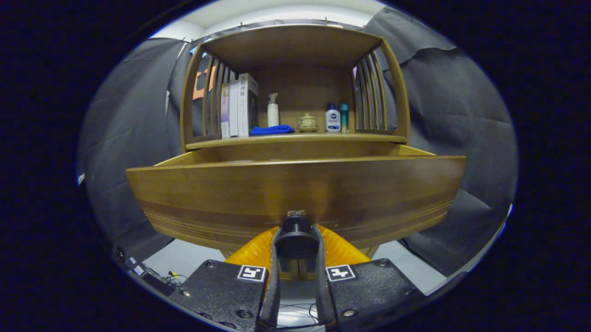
Input: How far off is the white bottle at (x=332, y=118) from whoever took this picture?
Output: approximately 22.9 inches
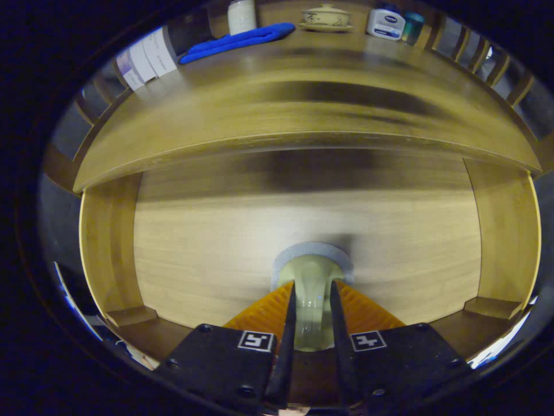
Input: How far off is the spot at pixel (x=163, y=216) from whoever took this picture?
Output: approximately 8.5 inches
